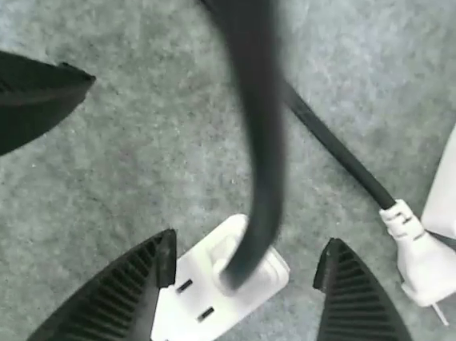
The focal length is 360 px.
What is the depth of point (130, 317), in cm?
8.9
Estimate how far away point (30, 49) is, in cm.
13.0
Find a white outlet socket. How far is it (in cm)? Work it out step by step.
Pixel: (212, 305)
Opposite edges: (181, 255), (236, 323)
Size in the image = sqrt((236 - 181)^2 + (323 - 255)^2) = 87 px
True size: about 3.3 cm
Depth = focal length * true size / size in the image = 360 * 3.3 / 87 = 13.7 cm
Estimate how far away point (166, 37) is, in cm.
12.8
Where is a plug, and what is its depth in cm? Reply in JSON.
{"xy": [416, 251], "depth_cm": 13.0}
